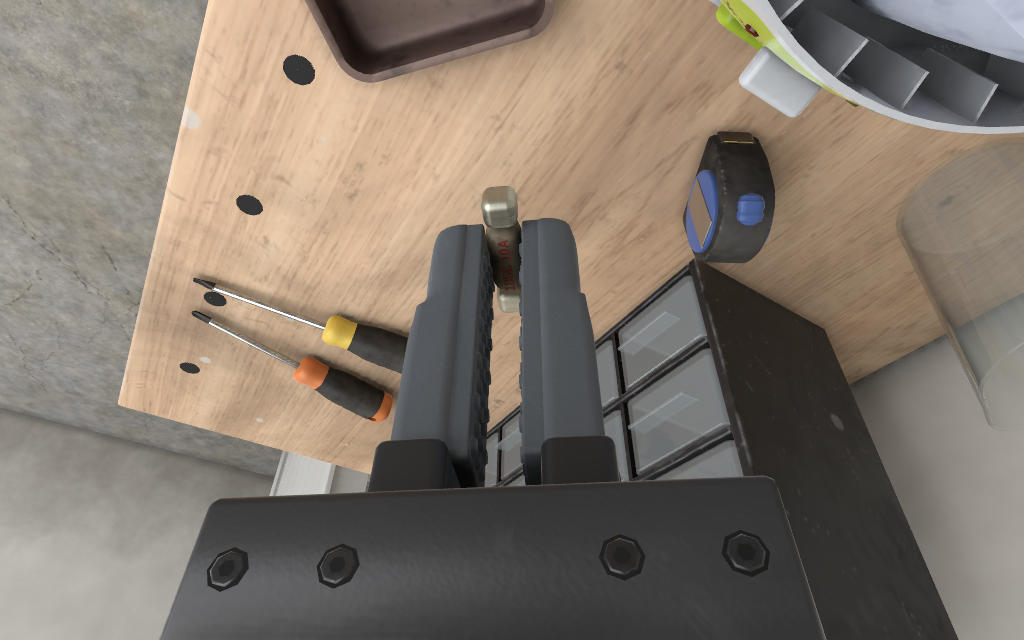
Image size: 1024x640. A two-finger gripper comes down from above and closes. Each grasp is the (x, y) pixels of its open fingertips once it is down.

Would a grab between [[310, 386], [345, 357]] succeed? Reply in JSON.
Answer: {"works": true}

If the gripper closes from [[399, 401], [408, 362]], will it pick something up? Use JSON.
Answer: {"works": false, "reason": "slips"}

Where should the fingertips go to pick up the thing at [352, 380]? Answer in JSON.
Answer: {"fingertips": [[287, 374], [317, 343]]}

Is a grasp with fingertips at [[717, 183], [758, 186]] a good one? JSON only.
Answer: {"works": false, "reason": "too_narrow"}

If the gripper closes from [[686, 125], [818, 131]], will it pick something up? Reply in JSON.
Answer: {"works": false, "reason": "misses"}

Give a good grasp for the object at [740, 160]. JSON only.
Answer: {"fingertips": [[671, 204], [780, 213]]}

